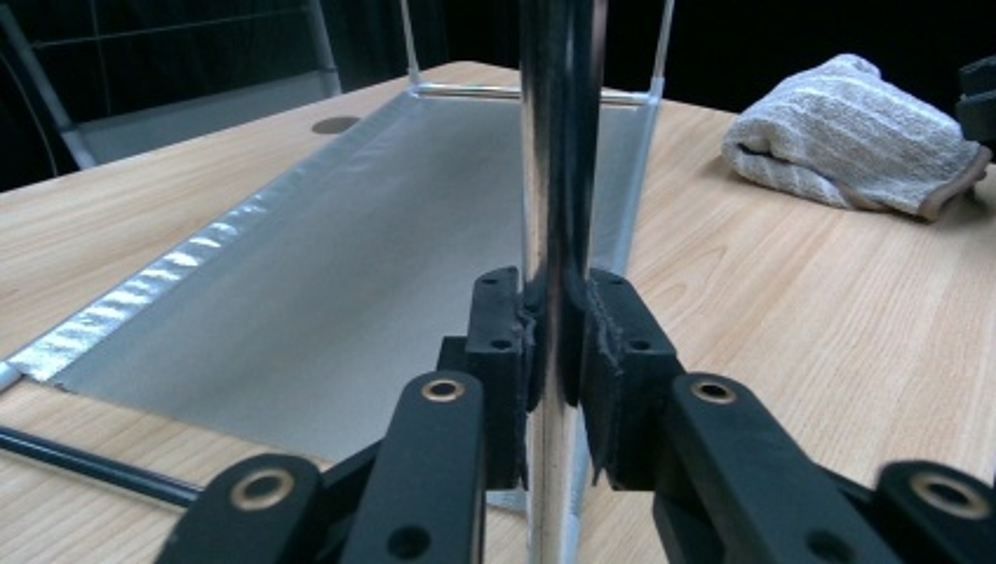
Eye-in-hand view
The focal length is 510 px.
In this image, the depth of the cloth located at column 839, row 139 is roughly 32 cm.
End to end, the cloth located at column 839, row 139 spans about 12 cm.
